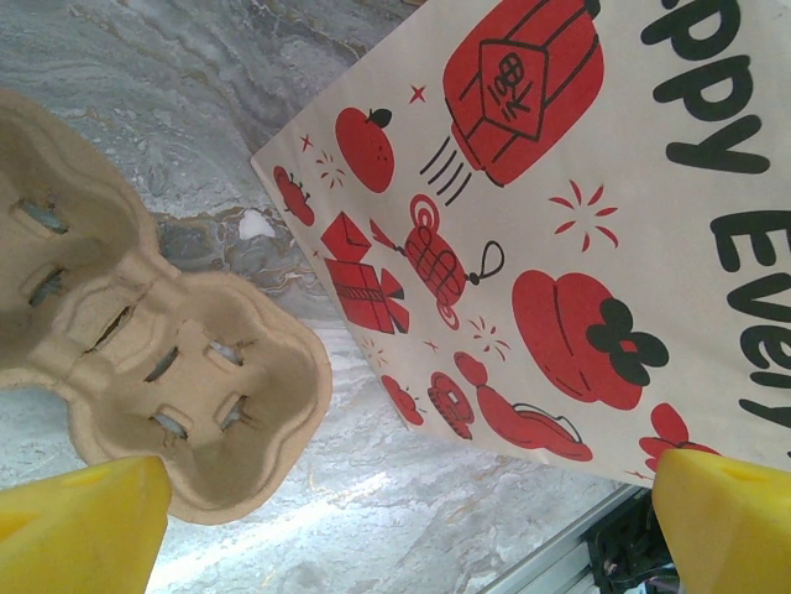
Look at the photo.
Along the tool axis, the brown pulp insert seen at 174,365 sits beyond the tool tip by 14 cm.
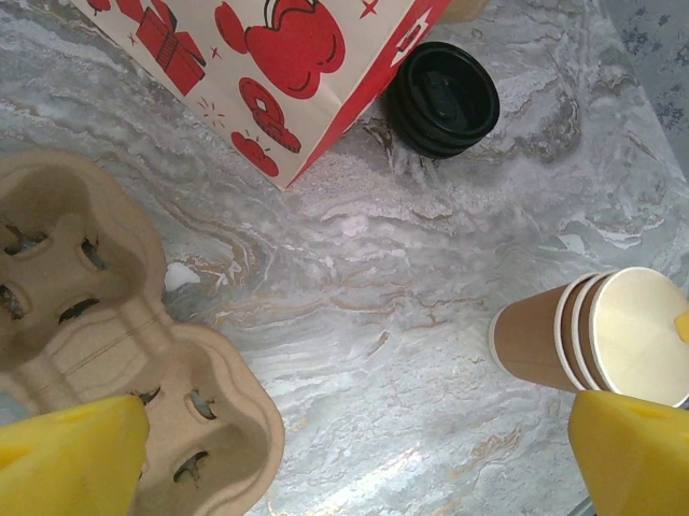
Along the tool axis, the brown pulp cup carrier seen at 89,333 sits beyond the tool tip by 10 cm.
